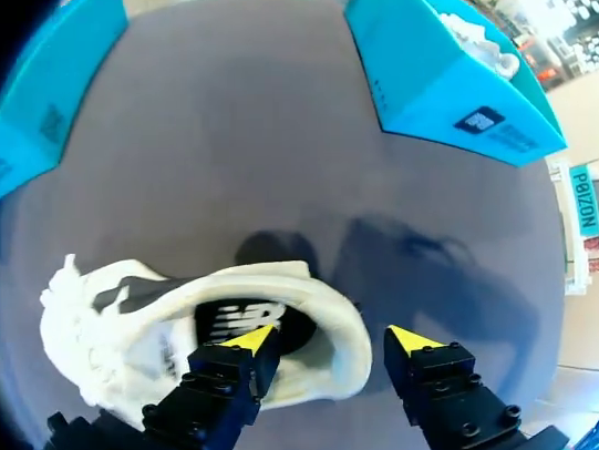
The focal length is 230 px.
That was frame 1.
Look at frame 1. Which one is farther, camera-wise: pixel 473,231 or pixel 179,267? Pixel 473,231
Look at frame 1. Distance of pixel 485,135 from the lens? 224 mm
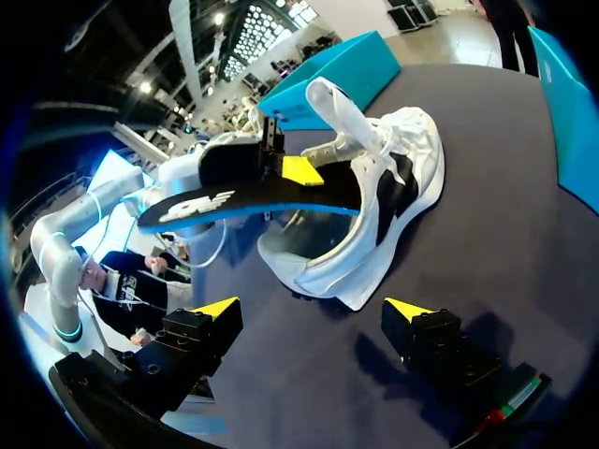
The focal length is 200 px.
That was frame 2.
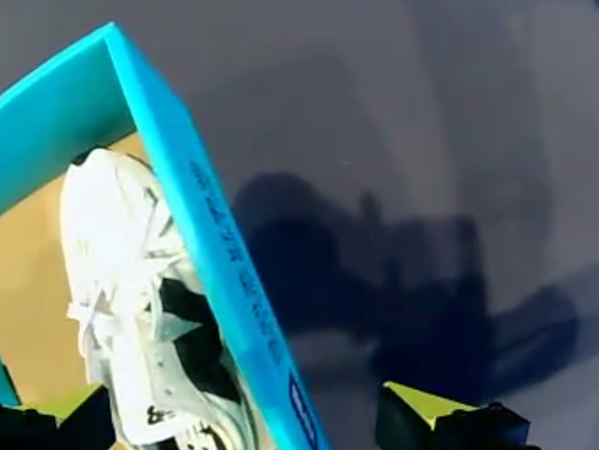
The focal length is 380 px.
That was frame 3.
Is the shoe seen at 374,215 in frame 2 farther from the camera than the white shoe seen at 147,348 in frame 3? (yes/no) No
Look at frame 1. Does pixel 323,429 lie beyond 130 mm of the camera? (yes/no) Yes
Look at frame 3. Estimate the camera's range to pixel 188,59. 307 mm
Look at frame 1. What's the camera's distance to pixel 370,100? 250 mm
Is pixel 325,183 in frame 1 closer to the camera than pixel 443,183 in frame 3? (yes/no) Yes
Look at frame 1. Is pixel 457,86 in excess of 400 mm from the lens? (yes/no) No
